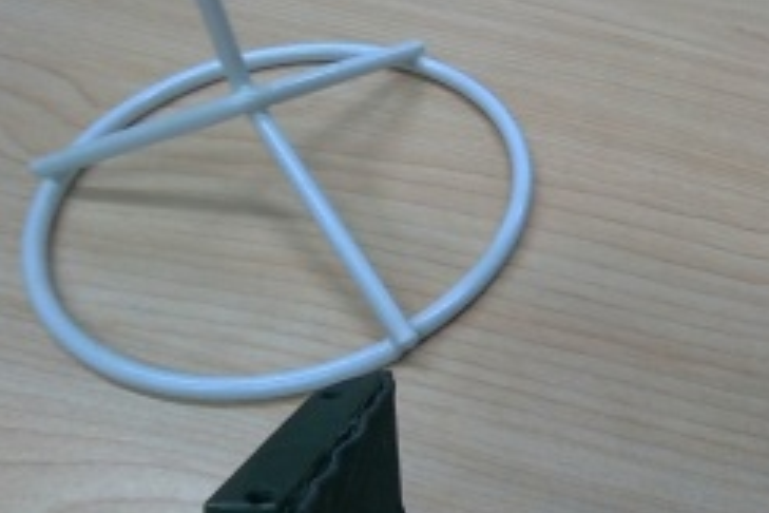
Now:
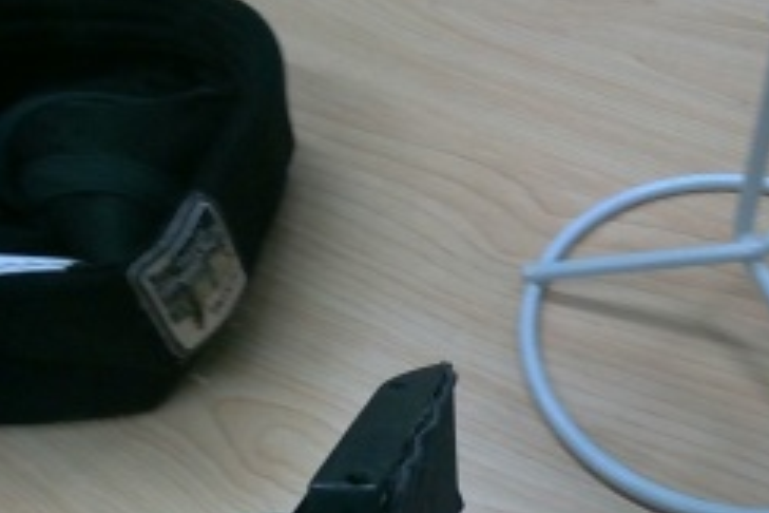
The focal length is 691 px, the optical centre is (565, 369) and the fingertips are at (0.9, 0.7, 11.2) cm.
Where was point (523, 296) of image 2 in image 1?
[36, 194]
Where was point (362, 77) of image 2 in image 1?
out of view
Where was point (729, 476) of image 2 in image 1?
[248, 348]
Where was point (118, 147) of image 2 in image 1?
out of view
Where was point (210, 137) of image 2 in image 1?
out of view
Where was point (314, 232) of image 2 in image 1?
out of view
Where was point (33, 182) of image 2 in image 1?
out of view
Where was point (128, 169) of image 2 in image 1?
out of view
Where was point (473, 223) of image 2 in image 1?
[0, 125]
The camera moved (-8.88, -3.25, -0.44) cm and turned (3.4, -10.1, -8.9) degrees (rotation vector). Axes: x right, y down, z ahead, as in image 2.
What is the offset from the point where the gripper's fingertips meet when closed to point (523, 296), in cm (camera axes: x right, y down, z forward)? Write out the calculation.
Same point in image 1: (36, 194)
Lens distortion: small
With the camera's turn undone = (36, 194) rotated by (-3.4, 10.1, 8.9) degrees = (239, 191)
Disparity in x = 239 − 523 = -284 px
Pixels from centre = 239 − 565 = -326 px
Depth = (focal length × move right − pixels from centre × move ahead) / disparity = (691 × (-8.88) − (-326) × (-0.44)) / (-284) = (-6136.08 − 143.44) / (-284) = -6279.52 / (-284) = 22.1 cm
Right of the camera = (x − centre x) × depth / focal length = (523 − 565) × 22.1 / 691 = -1.3 cm
Down from the camera = (y − centre y) × depth / focal length = (296 − 369) × 22.1 / 691 = -2.3 cm
Offset = (right, down, depth) − fingertips = (-1.3, -2.3, 22.1) − (0.9, 0.7, 11.2) = (-2.2, -3.0, 10.9) cm
Would closing now pinch that exact spot? no
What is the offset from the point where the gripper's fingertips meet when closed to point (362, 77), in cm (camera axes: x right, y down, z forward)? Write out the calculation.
Same point in image 1: out of view, so can't triangulate
Depth by eye ≈ 30.8 cm
Right of the camera = (x − centre x) × depth / focal length = (362 − 565) × 30.8 / 691 = -9.0 cm
Down from the camera = (y − centre y) × depth / focal length = (77 − 369) × 30.8 / 691 = -13.0 cm
Offset = (right, down, depth) − fingertips = (-9.0, -13.0, 30.8) − (0.9, 0.7, 11.2) = (-9.9, -13.7, 19.6) cm
Would closing now pinch that exact spot? no
